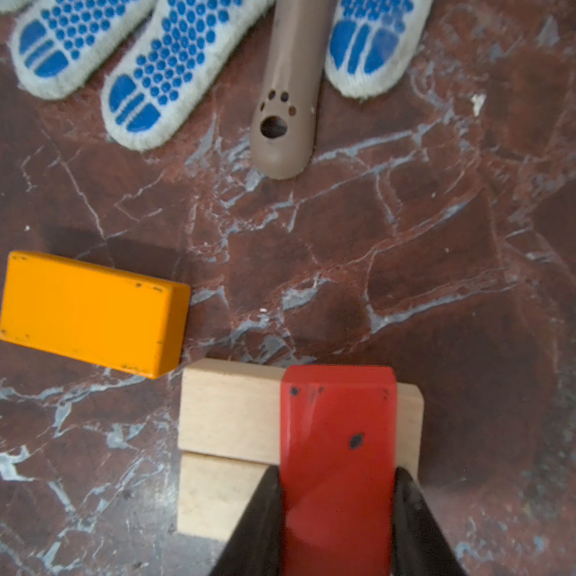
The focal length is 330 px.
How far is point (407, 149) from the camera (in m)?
0.111
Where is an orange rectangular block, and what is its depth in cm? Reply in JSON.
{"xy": [100, 315], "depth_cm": 10.8}
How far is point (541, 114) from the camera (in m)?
0.107
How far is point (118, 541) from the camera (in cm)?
12.4
